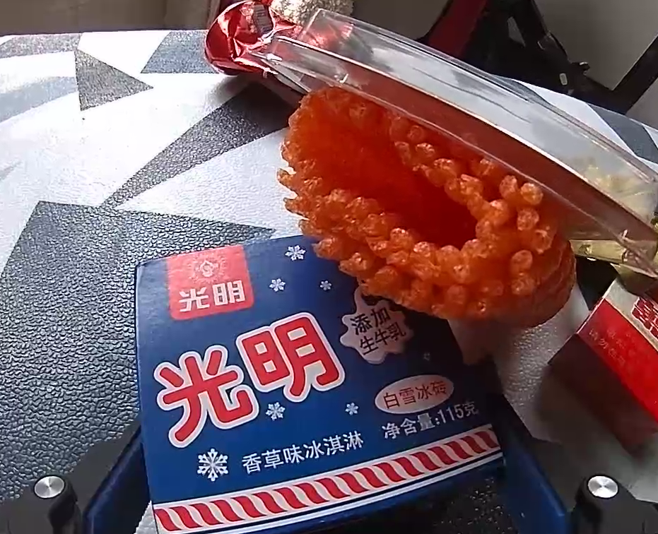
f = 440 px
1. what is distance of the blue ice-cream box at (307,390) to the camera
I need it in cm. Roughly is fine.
about 10 cm
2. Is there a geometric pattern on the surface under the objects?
Yes, the surface has a pattern of angular grey and white shapes.
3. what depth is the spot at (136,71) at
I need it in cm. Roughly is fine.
about 28 cm
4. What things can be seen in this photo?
There is a blue box with Chinese writing, a bumpy orange ring-shaped item, a clear plastic item, a shiny red wrapper, a red and white box at the right, and a patterned surface beneath them.
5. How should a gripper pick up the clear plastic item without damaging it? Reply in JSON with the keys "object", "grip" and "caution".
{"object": "clear plastic item", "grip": "hold it gently by its edges", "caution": "avoid squeezing hard, as thin plastic may bend or crack"}
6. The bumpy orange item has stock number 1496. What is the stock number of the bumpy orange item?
The bumpy orange item's stock number is 1496.
